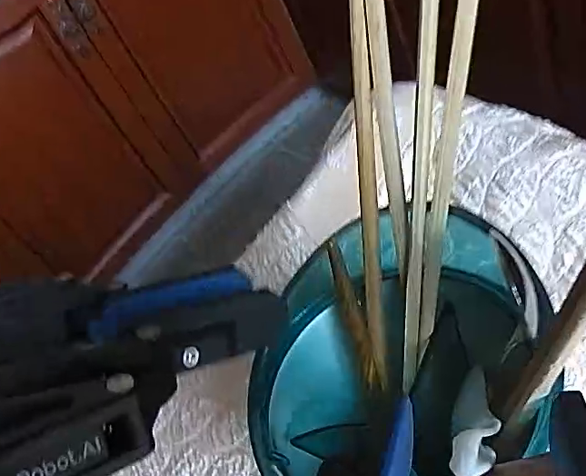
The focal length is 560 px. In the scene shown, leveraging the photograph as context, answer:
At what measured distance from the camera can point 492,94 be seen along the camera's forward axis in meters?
0.956

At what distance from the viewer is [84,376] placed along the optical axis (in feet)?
0.423

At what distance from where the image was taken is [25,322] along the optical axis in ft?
0.570

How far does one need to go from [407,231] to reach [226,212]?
1.212m

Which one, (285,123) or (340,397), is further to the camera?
(285,123)

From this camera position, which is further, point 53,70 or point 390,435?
point 53,70

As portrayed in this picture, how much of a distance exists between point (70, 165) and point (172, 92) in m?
0.280

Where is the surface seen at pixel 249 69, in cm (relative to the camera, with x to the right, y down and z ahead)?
(-12.3, -40.5, 133.4)

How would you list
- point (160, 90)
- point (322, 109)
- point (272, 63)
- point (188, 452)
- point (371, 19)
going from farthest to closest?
point (322, 109)
point (272, 63)
point (160, 90)
point (188, 452)
point (371, 19)

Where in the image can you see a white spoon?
(475, 440)

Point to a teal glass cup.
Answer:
(298,387)

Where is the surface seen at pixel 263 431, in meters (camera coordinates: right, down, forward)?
(-0.014, 0.074, 0.211)

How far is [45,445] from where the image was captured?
10.1cm

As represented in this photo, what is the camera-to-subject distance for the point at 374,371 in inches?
9.36

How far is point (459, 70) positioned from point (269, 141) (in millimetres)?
1313

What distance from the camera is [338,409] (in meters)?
0.236

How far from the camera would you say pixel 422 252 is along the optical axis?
0.664ft

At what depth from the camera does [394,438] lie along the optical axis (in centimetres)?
10.8

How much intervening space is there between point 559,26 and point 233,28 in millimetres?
774
